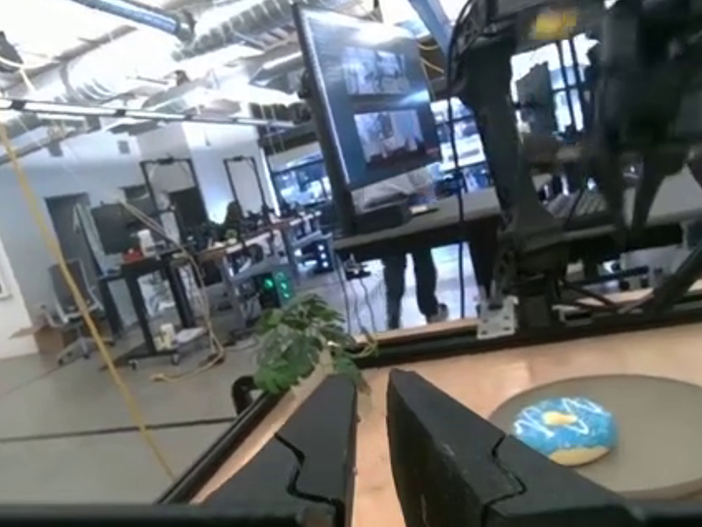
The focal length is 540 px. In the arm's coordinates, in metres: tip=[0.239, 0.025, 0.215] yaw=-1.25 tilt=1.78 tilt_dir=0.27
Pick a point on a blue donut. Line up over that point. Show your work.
Blue donut: at (563, 430)
Spot straight below the gripper: below the image
Gap right in the image ≈ 0.155 m
Gap up in the image ≈ 0.324 m
Image right, in the arm's axes = (cos(yaw), sin(yaw)) = (cos(-1.25), sin(-1.25)) = (0.315, -0.949)
Image up, in the arm's axes = (-sin(yaw), cos(yaw)) = (0.949, 0.315)
Move = gap right * image right + gap up * image up = 0.155 * (0.315, -0.949) + 0.324 * (0.949, 0.315) = (0.356, -0.045) m
New position = tip + move = (0.239, 0.025) + (0.356, -0.045) = (0.595, -0.020) m
Distance to move = sqrt(0.356^2 + (-0.045)^2) = 0.359 m
Lined up before moving (within 0.02 m)? 0.359 >= 0.02, so no
